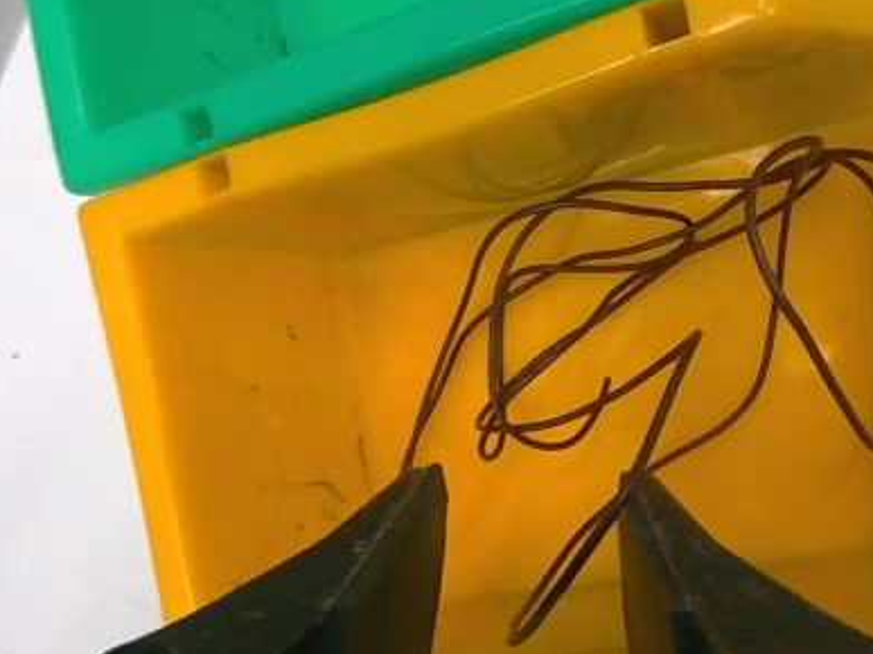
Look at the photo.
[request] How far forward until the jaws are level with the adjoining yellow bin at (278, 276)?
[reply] 75 mm.
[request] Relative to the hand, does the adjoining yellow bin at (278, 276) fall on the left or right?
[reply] Left for the adjoining yellow bin at (278, 276).
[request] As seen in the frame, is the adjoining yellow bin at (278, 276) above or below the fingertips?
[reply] The adjoining yellow bin at (278, 276) appears above the fingertips in the frame.
